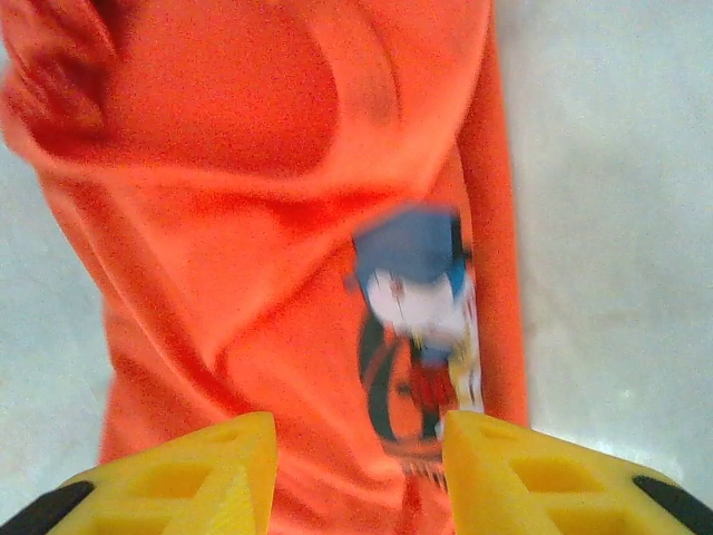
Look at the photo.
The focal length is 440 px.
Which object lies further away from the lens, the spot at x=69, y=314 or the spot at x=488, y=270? the spot at x=69, y=314
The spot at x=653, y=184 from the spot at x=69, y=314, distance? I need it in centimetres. around 28.5 centimetres
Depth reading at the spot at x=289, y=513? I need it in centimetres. around 16.9 centimetres
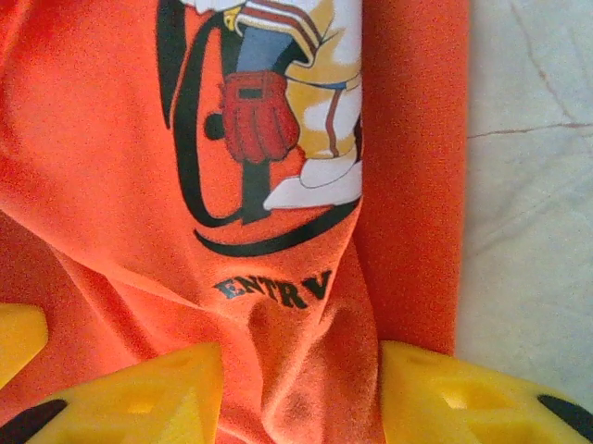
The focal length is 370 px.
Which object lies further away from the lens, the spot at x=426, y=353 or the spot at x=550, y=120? the spot at x=426, y=353
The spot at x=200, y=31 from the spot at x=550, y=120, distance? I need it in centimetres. around 6.1 centimetres
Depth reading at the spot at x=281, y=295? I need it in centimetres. around 7.9 centimetres
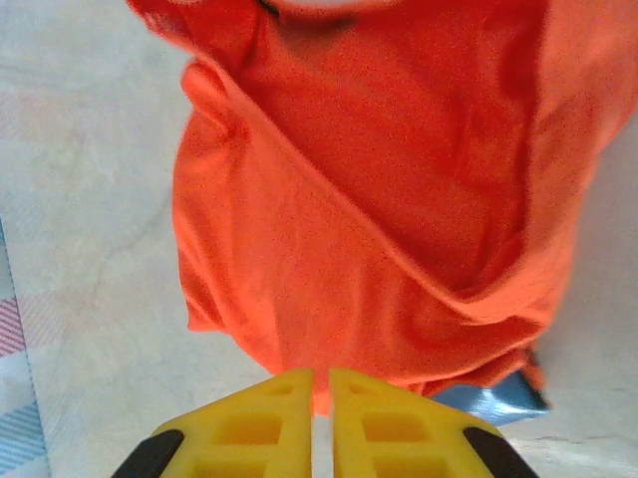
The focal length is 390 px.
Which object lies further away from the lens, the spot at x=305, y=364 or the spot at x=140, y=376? the spot at x=140, y=376
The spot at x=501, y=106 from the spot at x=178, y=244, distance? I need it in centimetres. around 15.6 centimetres
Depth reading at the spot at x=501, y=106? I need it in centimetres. around 11.3 centimetres
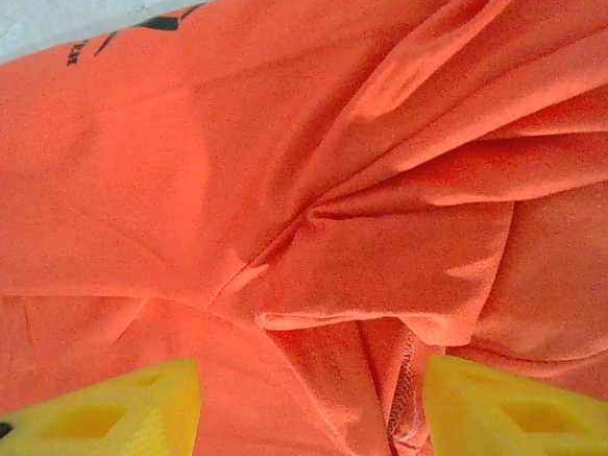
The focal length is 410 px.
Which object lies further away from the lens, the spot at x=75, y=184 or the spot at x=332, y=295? the spot at x=75, y=184
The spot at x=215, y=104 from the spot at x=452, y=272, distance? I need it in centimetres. around 9.2 centimetres
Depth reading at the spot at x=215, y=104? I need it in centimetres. around 13.7 centimetres
